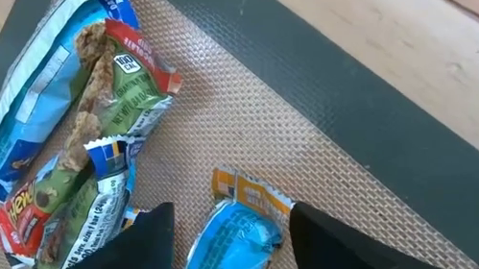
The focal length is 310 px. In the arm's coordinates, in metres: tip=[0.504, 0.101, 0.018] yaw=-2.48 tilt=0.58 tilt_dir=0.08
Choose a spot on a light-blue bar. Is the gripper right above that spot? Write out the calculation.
Light-blue bar: at (221, 260)
Spot straight below the gripper: (232, 213)
Offset right in the picture ≈ -0.002 m
Offset up in the picture ≈ -0.015 m
Picture right, in the arm's axes = (cos(yaw), sin(yaw)) = (cos(-2.48), sin(-2.48)) = (-0.789, -0.614)
Picture up, in the arm's axes = (-sin(yaw), cos(yaw)) = (0.614, -0.789)
Move = offset right × picture right + offset up × picture up = -0.002 × (-0.789, -0.614) + (-0.015) × (0.614, -0.789) = (-0.008, 0.013) m
Goal = tip + move = (0.504, 0.101) + (-0.008, 0.013) = (0.496, 0.114) m
Distance to move = √((-0.008)² + 0.013²) = 0.015 m
Lined up (within 0.02 m)? 0.015 < 0.02, so yes
